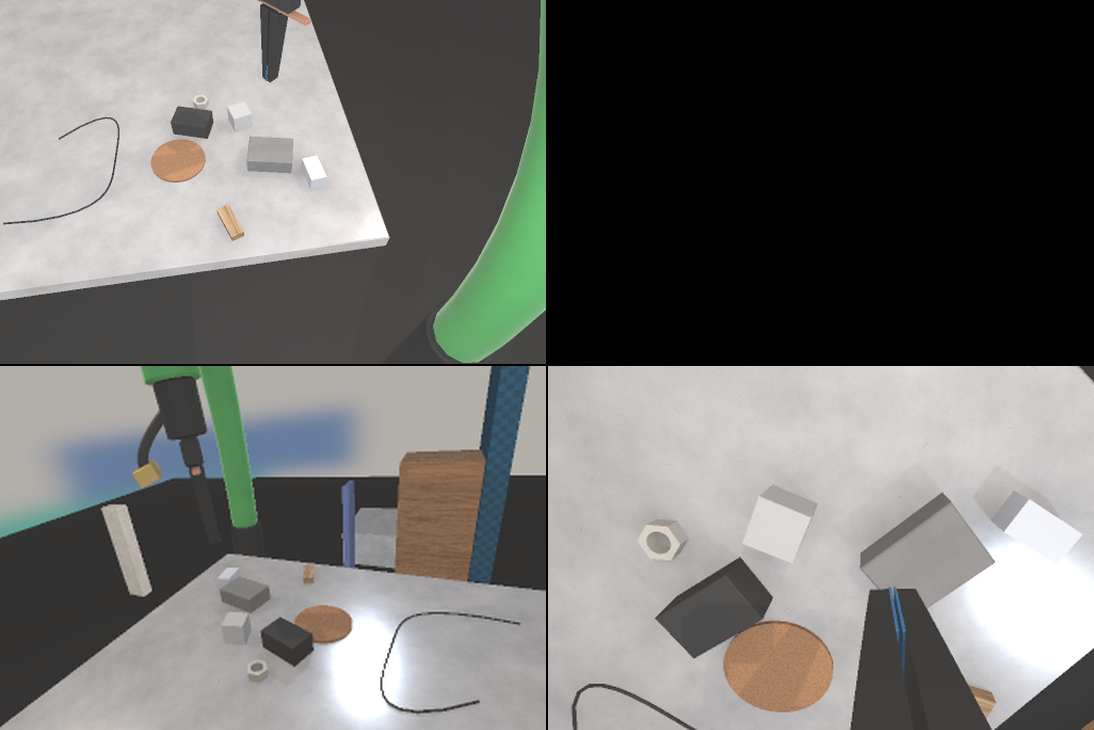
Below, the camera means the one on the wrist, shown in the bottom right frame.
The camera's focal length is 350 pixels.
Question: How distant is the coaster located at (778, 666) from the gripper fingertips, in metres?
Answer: 0.210 m.

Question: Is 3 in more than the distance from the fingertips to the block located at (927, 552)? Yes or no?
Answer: No.

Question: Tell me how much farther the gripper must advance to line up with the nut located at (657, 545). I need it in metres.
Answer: 0.136 m.

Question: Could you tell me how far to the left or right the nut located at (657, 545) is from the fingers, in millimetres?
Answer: Left by 159 mm.

